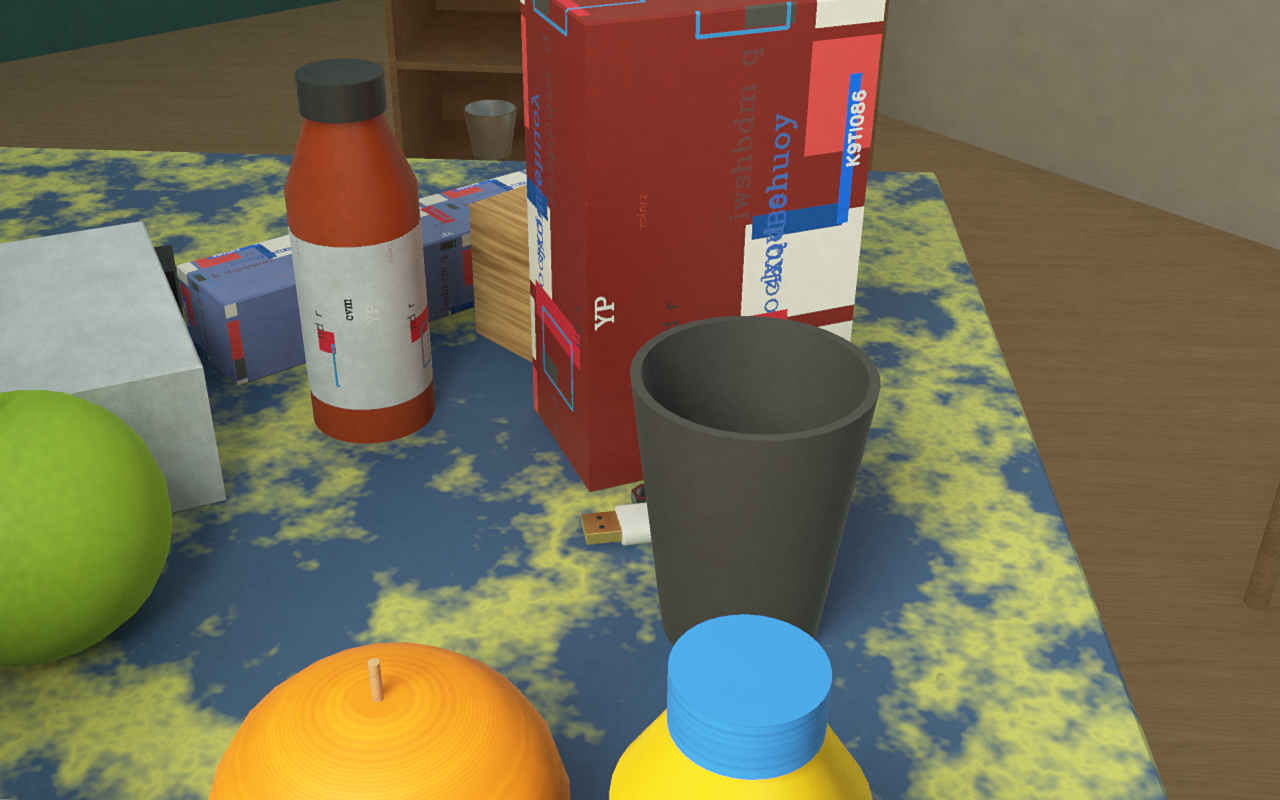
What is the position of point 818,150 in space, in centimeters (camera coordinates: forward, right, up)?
(45.4, 5.9, 8.3)

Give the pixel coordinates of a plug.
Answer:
[618,525]

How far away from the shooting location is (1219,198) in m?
2.591

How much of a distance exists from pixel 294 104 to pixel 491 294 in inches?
109.36

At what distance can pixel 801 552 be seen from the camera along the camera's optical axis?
0.382 metres

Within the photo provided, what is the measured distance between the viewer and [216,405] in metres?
0.536

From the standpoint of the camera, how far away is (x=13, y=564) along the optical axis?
0.365 metres

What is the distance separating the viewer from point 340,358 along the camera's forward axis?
495 millimetres

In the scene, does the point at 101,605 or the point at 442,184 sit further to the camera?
the point at 442,184

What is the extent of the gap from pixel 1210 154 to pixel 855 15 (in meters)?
2.392

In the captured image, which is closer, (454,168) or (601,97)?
(601,97)

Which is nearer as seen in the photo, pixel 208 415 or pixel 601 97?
pixel 601 97

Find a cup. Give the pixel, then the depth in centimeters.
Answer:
(743, 488), 36.4 centimeters

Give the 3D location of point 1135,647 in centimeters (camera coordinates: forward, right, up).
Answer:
(157.9, 57.3, -28.6)

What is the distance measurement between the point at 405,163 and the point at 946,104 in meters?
2.700

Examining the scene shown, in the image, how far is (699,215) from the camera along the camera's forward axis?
1.470ft

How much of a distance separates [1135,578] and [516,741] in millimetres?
1542

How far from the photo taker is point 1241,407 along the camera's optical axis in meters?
2.045

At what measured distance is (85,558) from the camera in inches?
14.78
